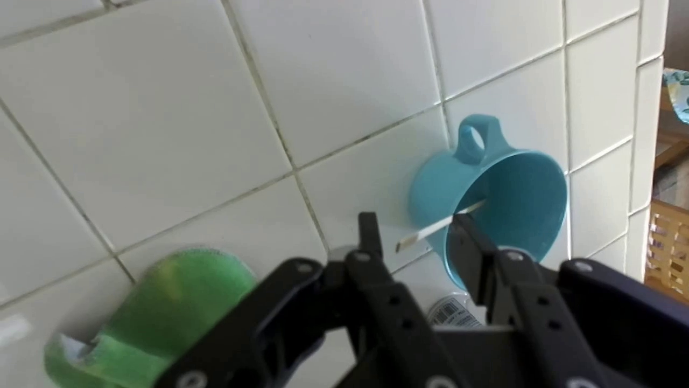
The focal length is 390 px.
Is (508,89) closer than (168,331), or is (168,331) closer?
(168,331)

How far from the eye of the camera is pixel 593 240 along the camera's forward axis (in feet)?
1.301

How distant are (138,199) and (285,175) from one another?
82 millimetres

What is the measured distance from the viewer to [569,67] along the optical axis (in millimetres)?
302

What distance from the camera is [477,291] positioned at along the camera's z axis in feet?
0.471

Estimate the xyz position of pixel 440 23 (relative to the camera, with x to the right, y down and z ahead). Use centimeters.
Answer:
(5.9, -10.7, 24.7)

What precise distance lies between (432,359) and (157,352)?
0.207 meters

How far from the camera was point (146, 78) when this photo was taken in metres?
0.196

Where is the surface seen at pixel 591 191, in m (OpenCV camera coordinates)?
(0.228, -0.003, 0.368)

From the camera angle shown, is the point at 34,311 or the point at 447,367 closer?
the point at 447,367

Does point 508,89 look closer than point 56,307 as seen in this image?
No

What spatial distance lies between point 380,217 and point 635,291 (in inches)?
7.26

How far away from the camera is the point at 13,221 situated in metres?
0.195

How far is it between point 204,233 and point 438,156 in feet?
0.531

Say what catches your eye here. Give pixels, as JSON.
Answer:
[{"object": "thin pale stick", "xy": [430, 230]}]

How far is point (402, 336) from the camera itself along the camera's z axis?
0.084 meters

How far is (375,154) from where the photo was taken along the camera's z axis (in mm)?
263

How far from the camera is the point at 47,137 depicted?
7.43 inches
